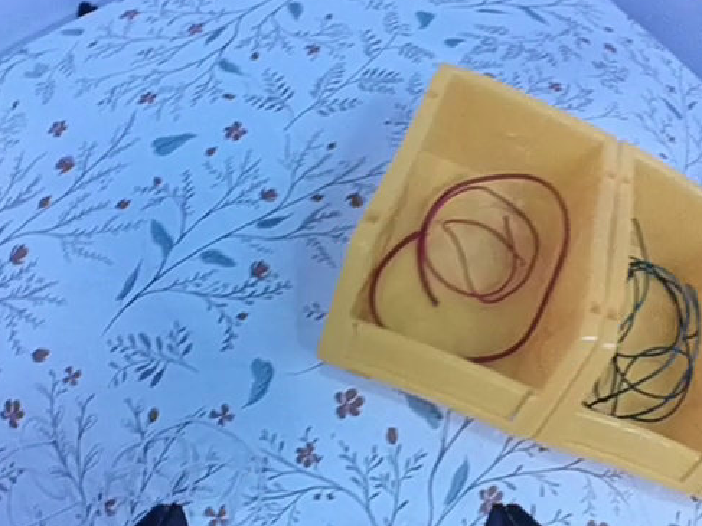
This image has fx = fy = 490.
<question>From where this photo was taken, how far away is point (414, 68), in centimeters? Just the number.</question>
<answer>38.0</answer>
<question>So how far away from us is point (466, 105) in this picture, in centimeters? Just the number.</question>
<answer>27.9</answer>
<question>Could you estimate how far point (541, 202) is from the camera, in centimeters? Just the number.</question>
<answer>31.1</answer>
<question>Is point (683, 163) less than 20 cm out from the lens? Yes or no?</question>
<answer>no</answer>
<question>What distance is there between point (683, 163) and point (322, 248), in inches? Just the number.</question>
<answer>13.6</answer>
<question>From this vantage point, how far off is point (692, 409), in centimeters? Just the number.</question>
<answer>24.8</answer>
